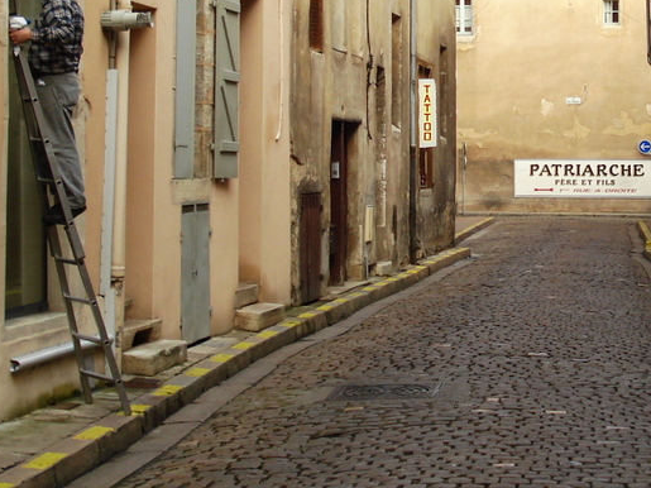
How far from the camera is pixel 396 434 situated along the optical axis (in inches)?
334

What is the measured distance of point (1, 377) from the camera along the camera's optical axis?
28.8 ft

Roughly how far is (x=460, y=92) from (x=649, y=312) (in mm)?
28341

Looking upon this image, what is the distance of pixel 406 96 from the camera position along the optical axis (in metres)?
22.4

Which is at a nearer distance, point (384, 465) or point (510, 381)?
point (384, 465)

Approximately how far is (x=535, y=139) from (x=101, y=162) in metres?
34.4

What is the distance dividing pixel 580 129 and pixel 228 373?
1313 inches

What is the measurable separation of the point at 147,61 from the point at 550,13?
33423 millimetres

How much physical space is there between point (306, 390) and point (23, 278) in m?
2.19

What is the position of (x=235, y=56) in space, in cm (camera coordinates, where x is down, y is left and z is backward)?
(-174, 83, -1345)

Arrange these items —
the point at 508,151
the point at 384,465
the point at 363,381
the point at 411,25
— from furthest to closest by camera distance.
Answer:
the point at 508,151
the point at 411,25
the point at 363,381
the point at 384,465

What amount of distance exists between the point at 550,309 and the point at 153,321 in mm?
5831

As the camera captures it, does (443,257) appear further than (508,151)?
No

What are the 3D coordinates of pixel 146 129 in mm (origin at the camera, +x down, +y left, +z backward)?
(-903, 1399, -11539)

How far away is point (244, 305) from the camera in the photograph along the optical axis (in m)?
14.3

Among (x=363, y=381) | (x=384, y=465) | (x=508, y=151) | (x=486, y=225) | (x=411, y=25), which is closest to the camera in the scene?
(x=384, y=465)

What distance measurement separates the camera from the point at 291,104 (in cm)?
1547

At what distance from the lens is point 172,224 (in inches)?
470

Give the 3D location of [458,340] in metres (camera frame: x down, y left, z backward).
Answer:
(0.87, -1.19, -13.04)

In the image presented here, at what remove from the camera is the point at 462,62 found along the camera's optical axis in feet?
144

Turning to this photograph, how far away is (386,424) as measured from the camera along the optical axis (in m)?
8.85

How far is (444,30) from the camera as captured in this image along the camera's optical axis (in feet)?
87.6
